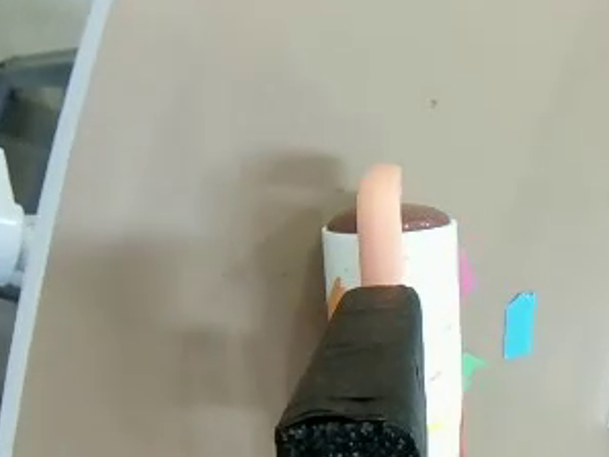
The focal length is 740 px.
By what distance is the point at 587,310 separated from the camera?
37.8cm

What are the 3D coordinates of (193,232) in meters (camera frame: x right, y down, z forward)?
(-0.034, 0.001, 0.228)

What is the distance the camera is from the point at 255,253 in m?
0.242

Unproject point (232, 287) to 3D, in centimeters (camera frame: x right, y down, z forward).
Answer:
(-2.3, 1.9, 23.7)

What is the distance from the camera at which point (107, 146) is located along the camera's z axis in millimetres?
208

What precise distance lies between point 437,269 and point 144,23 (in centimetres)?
11.2

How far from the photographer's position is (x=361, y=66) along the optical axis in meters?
0.267

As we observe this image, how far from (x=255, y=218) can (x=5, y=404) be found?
0.321ft

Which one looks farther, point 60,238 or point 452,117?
point 452,117

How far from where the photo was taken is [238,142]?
0.236m

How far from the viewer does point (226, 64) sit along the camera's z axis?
0.231 m

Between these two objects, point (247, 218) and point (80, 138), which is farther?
point (247, 218)

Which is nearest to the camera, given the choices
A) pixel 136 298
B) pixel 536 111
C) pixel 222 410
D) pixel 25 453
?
pixel 25 453

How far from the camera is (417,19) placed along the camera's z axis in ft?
0.928

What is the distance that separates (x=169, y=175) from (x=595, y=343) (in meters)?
0.272

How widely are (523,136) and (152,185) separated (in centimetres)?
18.6

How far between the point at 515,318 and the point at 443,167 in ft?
0.286

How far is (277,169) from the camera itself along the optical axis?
0.806ft

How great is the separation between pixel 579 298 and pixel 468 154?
4.70 inches

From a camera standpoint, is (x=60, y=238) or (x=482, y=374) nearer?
(x=60, y=238)

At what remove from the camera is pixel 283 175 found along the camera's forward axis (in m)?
0.247

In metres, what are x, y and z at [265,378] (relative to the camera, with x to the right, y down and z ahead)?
(-0.013, 0.050, 0.248)

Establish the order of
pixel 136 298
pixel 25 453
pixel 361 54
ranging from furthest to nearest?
pixel 361 54
pixel 136 298
pixel 25 453
